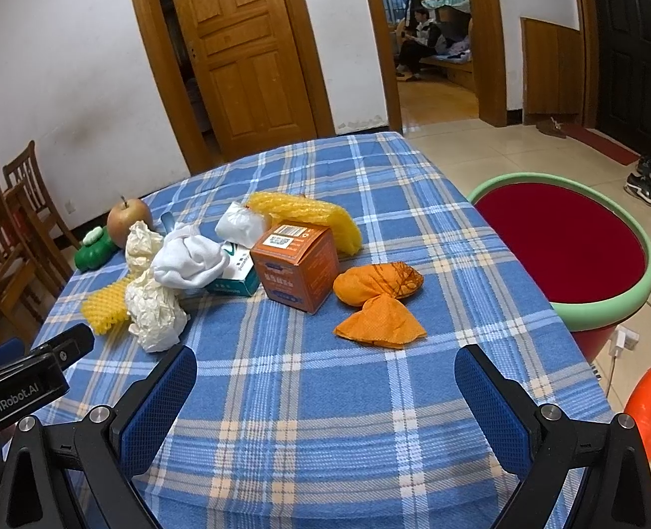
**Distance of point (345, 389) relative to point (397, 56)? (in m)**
4.69 metres

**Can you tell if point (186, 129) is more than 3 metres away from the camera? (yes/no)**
No

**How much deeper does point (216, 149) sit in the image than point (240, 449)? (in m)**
2.15 metres

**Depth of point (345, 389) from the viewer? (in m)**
0.17 metres

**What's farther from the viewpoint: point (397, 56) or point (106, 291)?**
Point (397, 56)

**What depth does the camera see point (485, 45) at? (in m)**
1.63 metres

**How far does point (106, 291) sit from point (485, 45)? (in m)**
2.56 metres

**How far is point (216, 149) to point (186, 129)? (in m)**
0.63 metres

